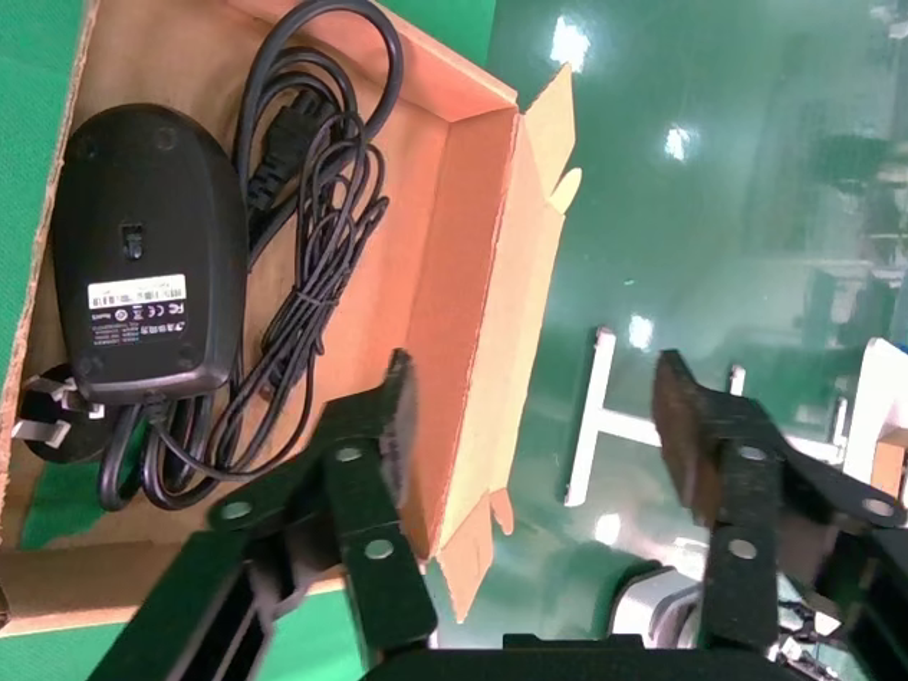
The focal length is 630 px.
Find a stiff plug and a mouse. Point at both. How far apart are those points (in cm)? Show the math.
Stiff plug: pixel (53, 407), depth ≈ 21.0 cm
Mouse: pixel (144, 272), depth ≈ 19.9 cm
Gap in the image plane ≈ 5.7 cm
Depth gap = 21.0 - 19.9 = 1.1 cm
Distance = sqrt(gap in the image plane^2 + depth gap^2) = sqrt(5.7^2 + 1.1^2) = 5.8 cm
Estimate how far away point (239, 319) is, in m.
0.22
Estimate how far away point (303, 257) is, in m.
0.26
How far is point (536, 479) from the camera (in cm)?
168.4
